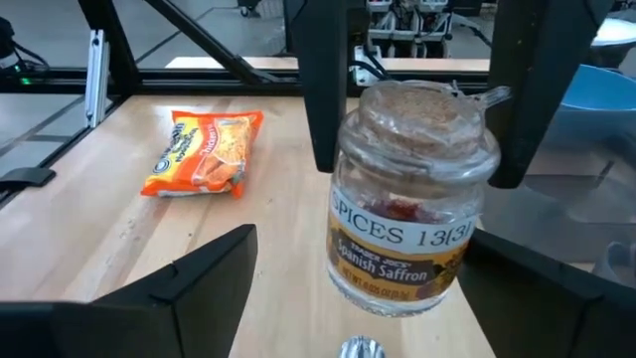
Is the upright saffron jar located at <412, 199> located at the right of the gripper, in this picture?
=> yes
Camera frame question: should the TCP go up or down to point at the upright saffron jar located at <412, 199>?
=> up
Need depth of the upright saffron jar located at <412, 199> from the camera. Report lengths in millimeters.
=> 71 millimeters
